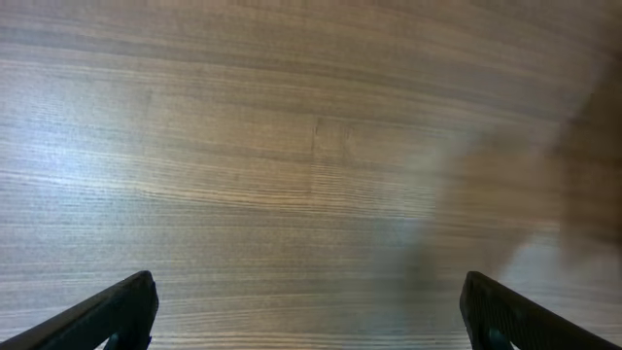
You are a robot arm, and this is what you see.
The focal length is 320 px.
Q: What's the distance to point (97, 97) from the camera position? (Unit: centimetres) Leave out the unit.
A: 28.5
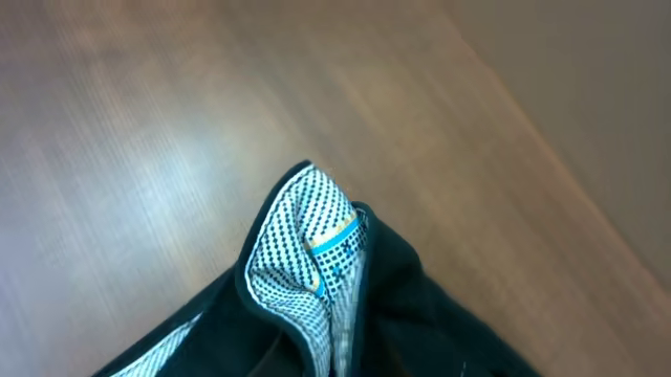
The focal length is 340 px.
Q: What's the distance to point (199, 195) from the camera position? (Unit: centimetres) Leave out the unit.
A: 22.3
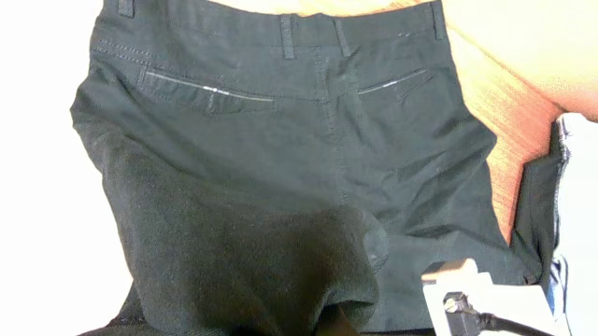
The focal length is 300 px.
Q: What's the distance to point (58, 248) from the camera position? (Unit: centimetres) Leave out the unit.
A: 24.5
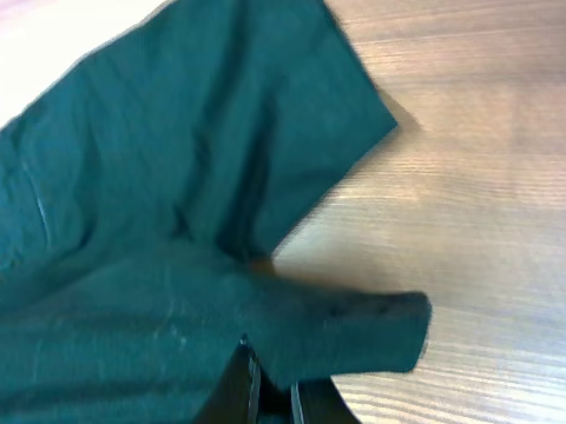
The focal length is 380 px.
Q: What's the distance to point (395, 293) from the camera position? (Unit: centimetres) Leave out the unit.
A: 32.8
